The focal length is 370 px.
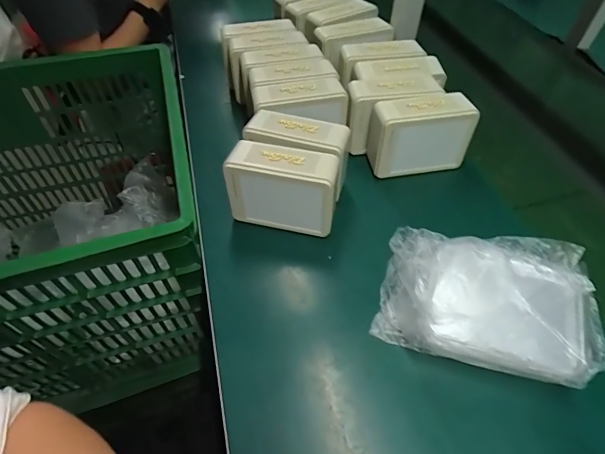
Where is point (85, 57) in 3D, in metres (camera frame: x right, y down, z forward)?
(-0.397, -0.311, 0.684)

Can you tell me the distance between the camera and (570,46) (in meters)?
0.784

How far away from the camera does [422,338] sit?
389mm

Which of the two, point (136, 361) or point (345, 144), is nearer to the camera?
point (345, 144)

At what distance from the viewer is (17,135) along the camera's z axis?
768 millimetres

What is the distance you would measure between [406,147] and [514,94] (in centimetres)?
50.3

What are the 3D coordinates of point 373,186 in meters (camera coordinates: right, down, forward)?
(0.112, -0.064, 0.594)

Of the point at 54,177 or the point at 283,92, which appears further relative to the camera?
the point at 54,177

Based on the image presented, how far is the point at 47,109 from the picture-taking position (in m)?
0.760

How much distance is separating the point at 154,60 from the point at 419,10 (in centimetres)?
49.3

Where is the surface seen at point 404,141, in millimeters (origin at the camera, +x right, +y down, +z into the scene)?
(143, -120, 526)

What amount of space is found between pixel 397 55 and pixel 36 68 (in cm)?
64.7

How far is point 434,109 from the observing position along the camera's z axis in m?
0.507

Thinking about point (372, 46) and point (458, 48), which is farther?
point (458, 48)

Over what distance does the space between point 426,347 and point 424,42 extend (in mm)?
552

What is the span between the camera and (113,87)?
77.5 cm

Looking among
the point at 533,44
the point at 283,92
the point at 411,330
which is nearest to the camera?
the point at 411,330

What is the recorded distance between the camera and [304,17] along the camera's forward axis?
0.689 metres

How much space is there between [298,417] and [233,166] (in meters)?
0.377

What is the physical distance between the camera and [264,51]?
0.609 meters

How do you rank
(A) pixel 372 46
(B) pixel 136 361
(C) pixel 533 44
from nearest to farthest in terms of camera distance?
(A) pixel 372 46
(B) pixel 136 361
(C) pixel 533 44

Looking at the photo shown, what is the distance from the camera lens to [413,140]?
0.526m

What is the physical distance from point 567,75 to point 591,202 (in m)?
0.440
